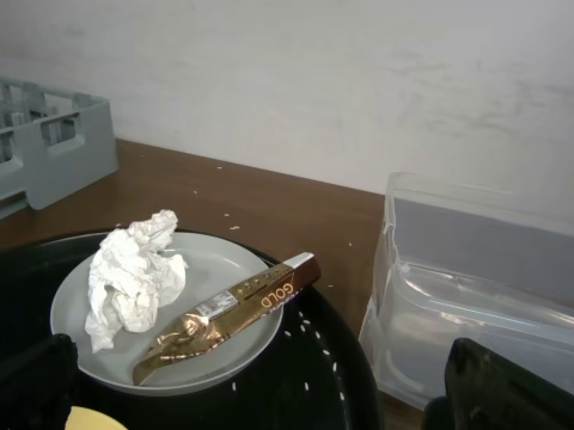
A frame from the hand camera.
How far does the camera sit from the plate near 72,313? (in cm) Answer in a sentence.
Relative to the camera, the plate near 72,313 sits at a depth of 30.0 cm.
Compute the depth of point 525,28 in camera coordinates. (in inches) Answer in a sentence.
In camera coordinates, point 525,28 has a depth of 19.5 in.
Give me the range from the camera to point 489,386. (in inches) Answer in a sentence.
In this image, the depth of point 489,386 is roughly 3.2 in.
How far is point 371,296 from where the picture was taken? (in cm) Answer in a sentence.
The camera sees point 371,296 at a depth of 40.0 cm.
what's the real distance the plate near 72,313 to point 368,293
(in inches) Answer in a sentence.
The Euclidean distance from the plate near 72,313 to point 368,293 measures 10.9 in.
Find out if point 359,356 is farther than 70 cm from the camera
Nope
